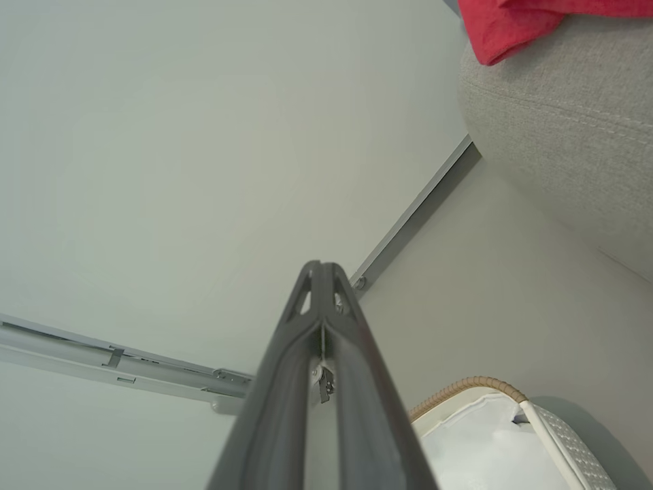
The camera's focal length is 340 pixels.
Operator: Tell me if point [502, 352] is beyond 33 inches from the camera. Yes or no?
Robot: no
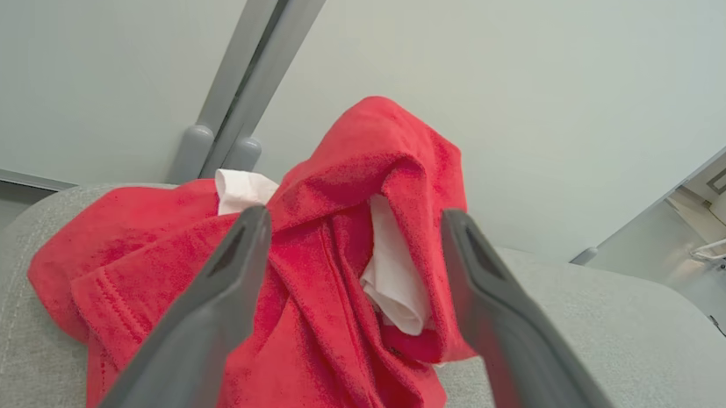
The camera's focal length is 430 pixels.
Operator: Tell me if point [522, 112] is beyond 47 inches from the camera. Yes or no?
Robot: no
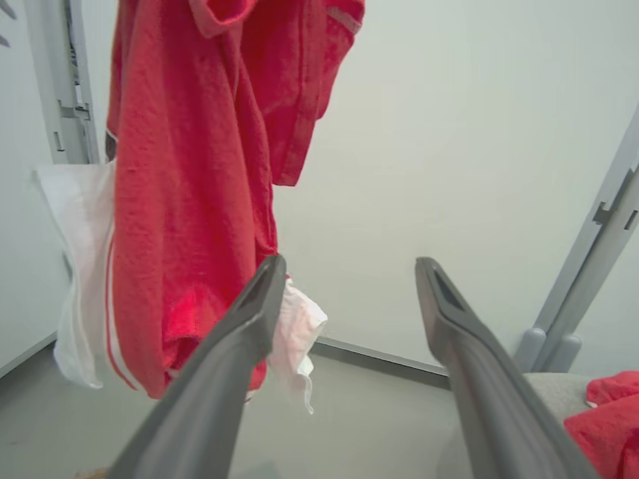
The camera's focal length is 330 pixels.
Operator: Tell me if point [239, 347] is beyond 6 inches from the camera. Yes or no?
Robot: no
